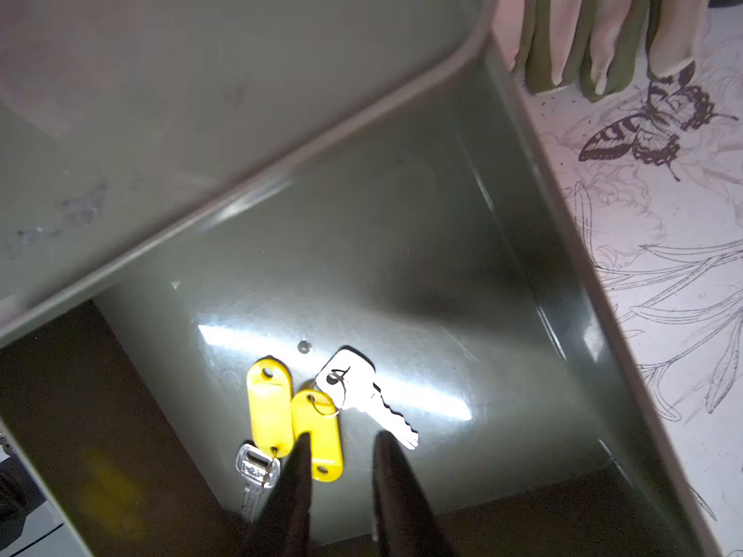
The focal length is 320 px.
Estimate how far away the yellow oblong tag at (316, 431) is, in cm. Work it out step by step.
Real size ≈ 4.7 cm
Edges: (311, 389), (322, 481)
Apparent size = √((322 - 311)² + (481 - 389)²) = 93 px
Depth = focal length × real size / apparent size = 320 × 4.7 / 93 = 16.2 cm
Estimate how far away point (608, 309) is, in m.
0.072
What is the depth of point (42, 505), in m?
0.335
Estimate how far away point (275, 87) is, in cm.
7.0
